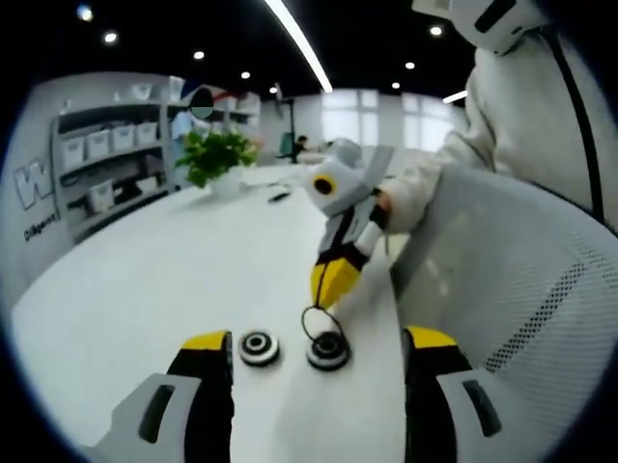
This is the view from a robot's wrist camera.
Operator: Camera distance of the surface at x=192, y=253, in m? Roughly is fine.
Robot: I'd say 0.39 m.
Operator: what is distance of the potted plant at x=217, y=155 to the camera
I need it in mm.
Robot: Roughly 699 mm.
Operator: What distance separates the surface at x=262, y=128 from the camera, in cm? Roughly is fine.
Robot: Depth: 445 cm.
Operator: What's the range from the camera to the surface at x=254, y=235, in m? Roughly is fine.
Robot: Around 0.45 m.
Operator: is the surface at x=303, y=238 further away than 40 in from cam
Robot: No
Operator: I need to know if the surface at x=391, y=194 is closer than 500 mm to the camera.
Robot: Yes
